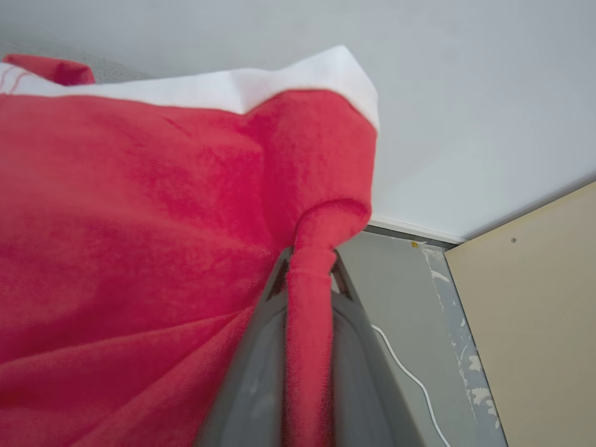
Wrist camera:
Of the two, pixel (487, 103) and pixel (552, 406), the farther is pixel (552, 406).
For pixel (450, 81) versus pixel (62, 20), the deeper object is pixel (450, 81).
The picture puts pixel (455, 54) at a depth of 38.5 cm.
